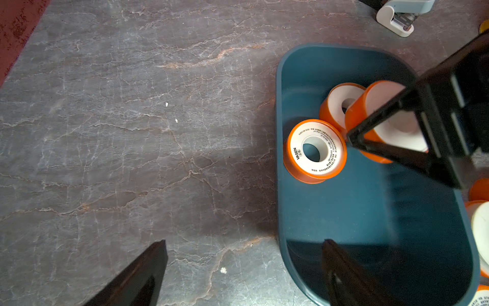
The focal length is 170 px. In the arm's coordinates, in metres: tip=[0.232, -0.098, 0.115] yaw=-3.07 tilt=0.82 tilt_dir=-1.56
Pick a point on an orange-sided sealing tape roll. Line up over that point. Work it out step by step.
Orange-sided sealing tape roll: at (314, 132)
Spot straight below the gripper: (237, 233)
Gap right in the image ~ 0.092 m
Gap up in the image ~ 0.106 m
Image right, in the arm's axes = (cos(yaw), sin(yaw)) = (cos(-3.07), sin(-3.07)) = (-0.997, -0.072)
Image up, in the arm's axes = (-sin(yaw), cos(yaw)) = (0.072, -0.997)
Move = gap right * image right + gap up * image up = 0.092 * (-0.997, -0.072) + 0.106 * (0.072, -0.997) = (-0.084, -0.112) m
Target = tip + move = (0.232, -0.098) + (-0.084, -0.112) = (0.148, -0.210) m
Length of the move = sqrt((-0.084)**2 + (-0.112)**2) = 0.140 m
Lined up already (within 0.02 m)? 0.140 >= 0.02, so no
